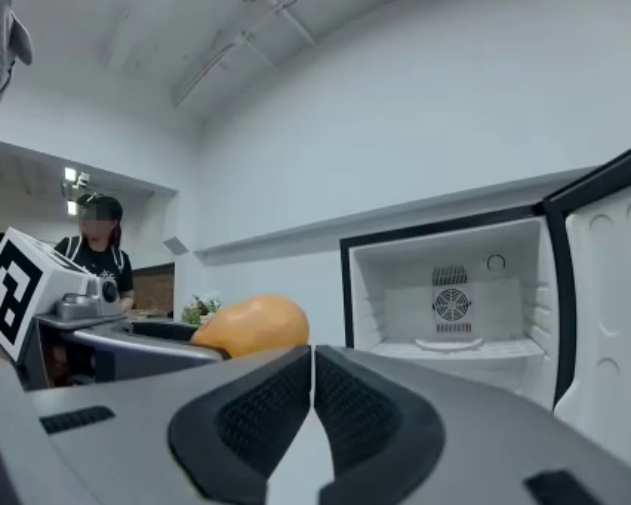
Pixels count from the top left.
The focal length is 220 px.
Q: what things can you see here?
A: an open fridge or freezer, an orange fruit-like object, a person in a cap, a patterned cube, gripper fingers
Q: what's the real distance the fruit @ (251, 323) to the spot at (203, 132)
Use metres. No need to be exact.
A: It's about 3.0 m.
Q: Which is the far one, the fruit @ (251, 323) or the spot at (203, 132)?
A: The spot at (203, 132) lies farther out.
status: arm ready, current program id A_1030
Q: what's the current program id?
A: A_1030
Q: Is the spot at (368, 203) or the spot at (150, 120) the nearer one?
A: The spot at (368, 203) is the nearer one.
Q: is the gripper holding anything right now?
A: no, it doesn't seem to be holding anything
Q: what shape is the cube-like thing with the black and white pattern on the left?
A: it's a boxy cube shape with flat sides.
